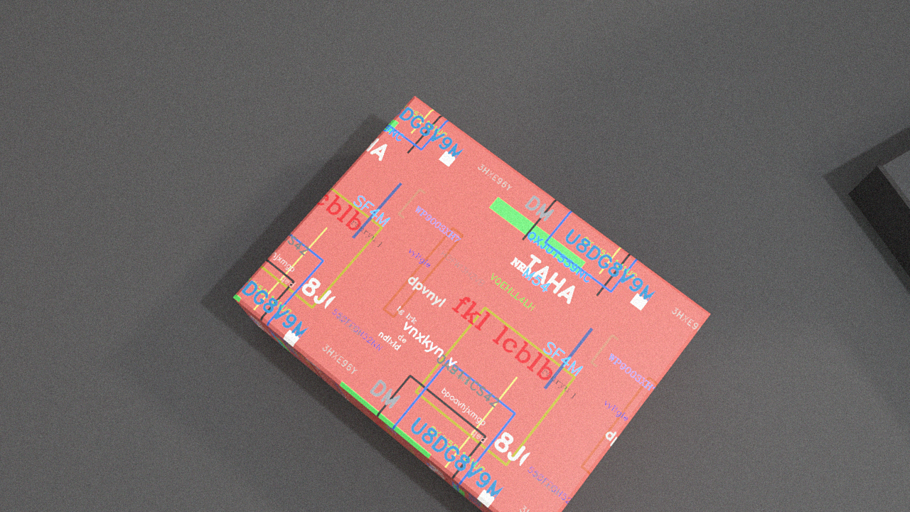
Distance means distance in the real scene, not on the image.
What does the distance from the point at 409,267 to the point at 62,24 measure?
0.132 m

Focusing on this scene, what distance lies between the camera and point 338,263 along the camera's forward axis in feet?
0.762

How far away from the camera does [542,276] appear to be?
0.231 metres

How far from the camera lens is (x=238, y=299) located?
0.756ft

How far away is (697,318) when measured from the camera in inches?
8.97

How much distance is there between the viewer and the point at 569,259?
23.2 centimetres

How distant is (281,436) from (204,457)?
0.020 m

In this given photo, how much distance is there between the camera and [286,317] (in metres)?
0.229

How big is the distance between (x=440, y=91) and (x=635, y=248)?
69mm

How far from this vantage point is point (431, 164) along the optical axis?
24.0 cm

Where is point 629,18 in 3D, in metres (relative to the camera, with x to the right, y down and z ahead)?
(0.049, -0.067, 0.282)

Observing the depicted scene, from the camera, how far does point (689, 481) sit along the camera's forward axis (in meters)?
0.244

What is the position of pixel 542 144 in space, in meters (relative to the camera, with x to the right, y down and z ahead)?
(0.024, -0.030, 0.271)

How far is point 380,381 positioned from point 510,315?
0.108 feet

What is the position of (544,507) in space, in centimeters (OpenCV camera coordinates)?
(1.9, 5.4, 21.6)

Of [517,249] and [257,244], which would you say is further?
[257,244]

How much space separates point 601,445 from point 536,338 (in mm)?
28

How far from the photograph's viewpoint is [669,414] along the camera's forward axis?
249 mm

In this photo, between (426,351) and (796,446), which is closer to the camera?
(426,351)

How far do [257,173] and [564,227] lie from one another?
88mm
